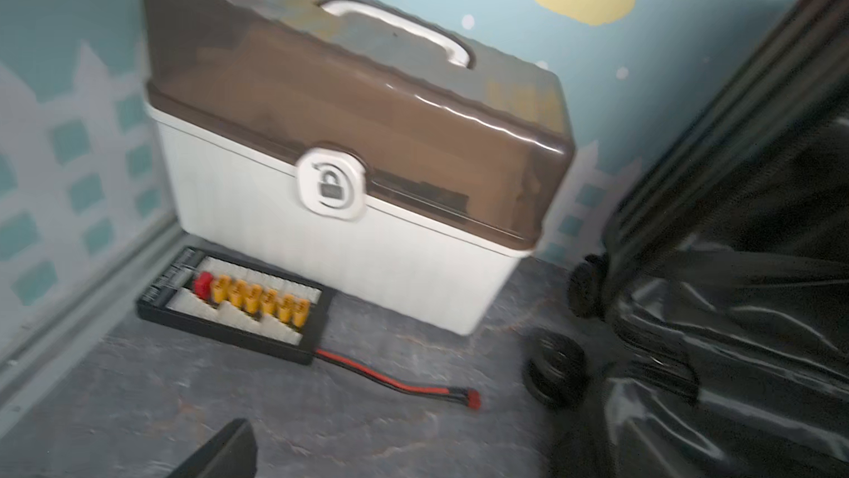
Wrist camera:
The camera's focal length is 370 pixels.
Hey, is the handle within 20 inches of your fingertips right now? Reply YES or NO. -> YES
